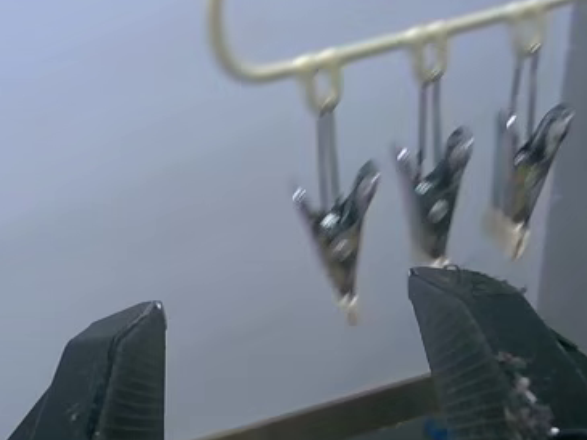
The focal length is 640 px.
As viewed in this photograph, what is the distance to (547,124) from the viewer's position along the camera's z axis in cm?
29.1

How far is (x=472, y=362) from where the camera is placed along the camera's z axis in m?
0.079

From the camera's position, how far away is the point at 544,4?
24.5 centimetres

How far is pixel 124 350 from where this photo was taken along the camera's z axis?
0.260 ft
